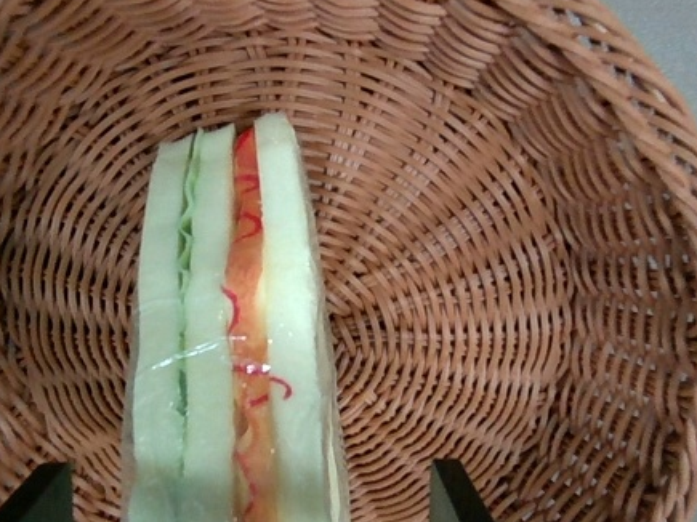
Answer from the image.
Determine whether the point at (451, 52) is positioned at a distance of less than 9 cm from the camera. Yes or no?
no
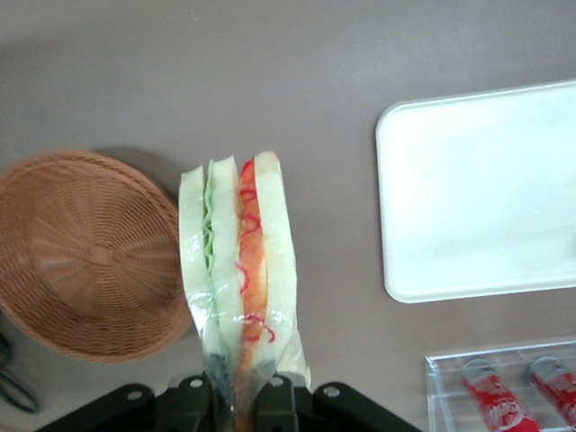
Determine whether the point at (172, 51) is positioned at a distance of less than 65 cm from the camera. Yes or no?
yes
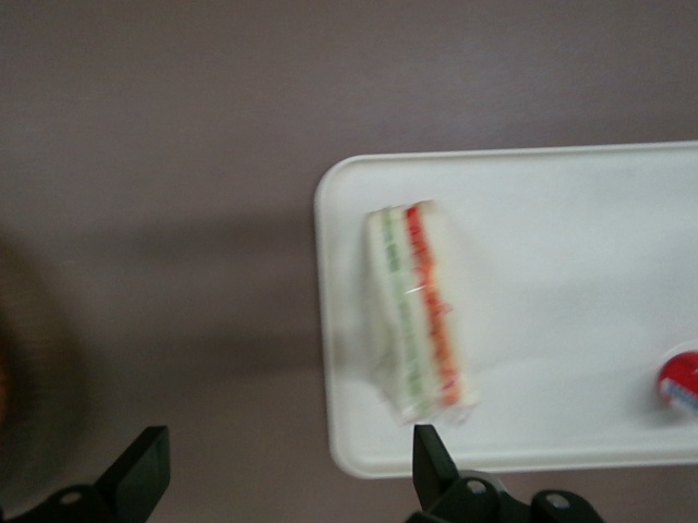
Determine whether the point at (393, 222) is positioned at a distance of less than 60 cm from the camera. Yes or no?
yes
